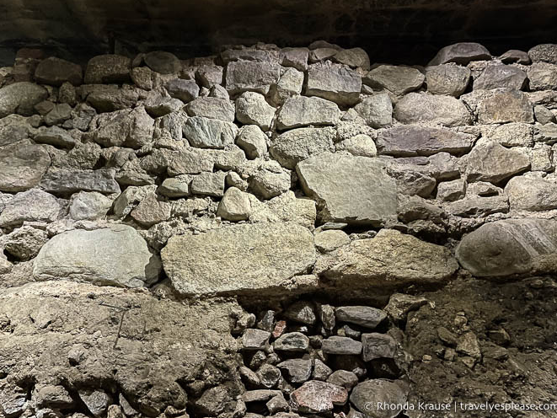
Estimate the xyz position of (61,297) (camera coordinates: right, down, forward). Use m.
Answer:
(-0.61, 0.25, 1.17)

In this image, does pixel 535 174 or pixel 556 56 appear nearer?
pixel 535 174

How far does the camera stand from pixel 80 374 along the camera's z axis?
104cm

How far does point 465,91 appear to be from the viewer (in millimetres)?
1625

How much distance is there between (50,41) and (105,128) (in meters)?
0.66

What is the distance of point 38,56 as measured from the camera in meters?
1.67

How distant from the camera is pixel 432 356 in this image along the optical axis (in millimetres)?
1101

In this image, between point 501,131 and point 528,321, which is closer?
point 528,321

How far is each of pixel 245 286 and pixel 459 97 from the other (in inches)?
43.5

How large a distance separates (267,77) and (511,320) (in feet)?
3.75

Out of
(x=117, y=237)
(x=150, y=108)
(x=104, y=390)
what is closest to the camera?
(x=104, y=390)

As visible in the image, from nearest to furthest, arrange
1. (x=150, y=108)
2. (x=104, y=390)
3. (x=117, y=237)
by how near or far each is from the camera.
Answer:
(x=104, y=390) → (x=117, y=237) → (x=150, y=108)

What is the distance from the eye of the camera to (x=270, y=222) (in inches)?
51.3

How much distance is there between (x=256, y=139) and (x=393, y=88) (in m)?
0.58

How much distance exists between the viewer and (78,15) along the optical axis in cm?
171

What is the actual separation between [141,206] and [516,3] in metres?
1.64

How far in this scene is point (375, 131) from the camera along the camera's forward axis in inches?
59.2

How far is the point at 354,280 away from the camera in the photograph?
1201mm

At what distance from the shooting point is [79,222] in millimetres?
1347

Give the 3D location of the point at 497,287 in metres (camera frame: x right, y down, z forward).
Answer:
(0.62, 0.22, 1.20)

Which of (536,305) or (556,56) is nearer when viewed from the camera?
(536,305)

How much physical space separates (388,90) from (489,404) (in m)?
1.10

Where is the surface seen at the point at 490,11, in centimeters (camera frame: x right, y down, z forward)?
(86, -80, 169)
